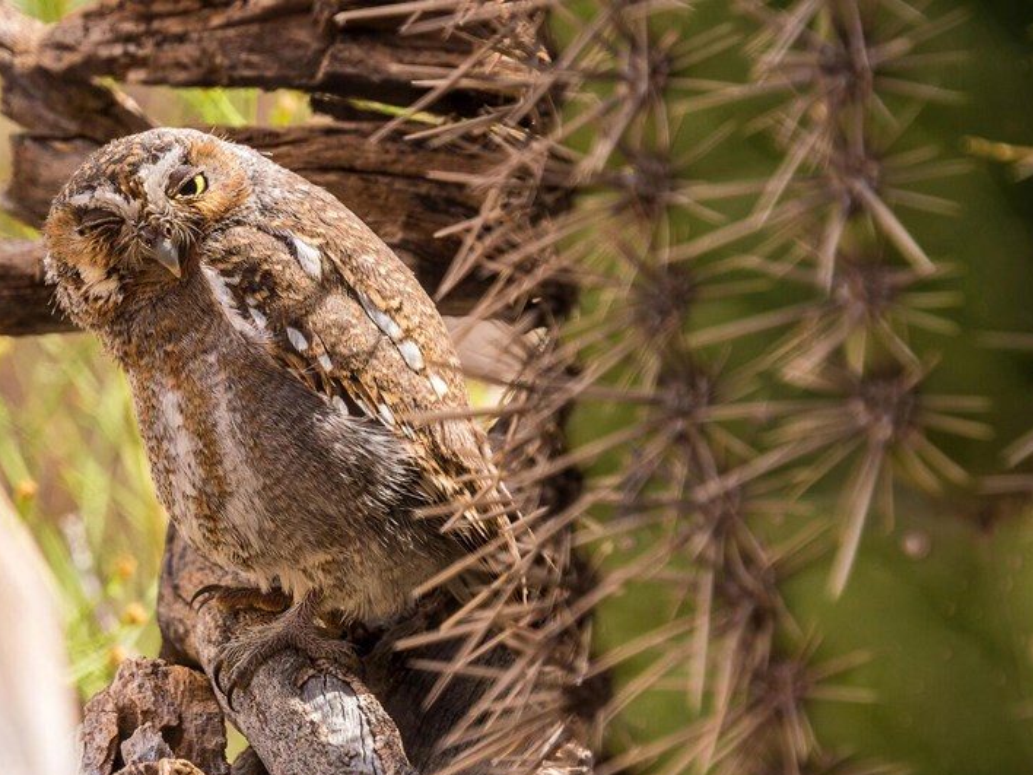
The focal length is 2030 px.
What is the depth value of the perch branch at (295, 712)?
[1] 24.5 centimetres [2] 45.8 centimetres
[2]

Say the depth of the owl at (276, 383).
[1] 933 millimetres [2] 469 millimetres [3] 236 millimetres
[2]

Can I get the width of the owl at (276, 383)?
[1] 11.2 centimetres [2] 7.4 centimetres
[2]

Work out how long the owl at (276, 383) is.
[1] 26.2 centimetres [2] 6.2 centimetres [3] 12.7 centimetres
[3]

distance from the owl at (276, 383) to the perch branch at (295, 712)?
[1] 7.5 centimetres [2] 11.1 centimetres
[1]

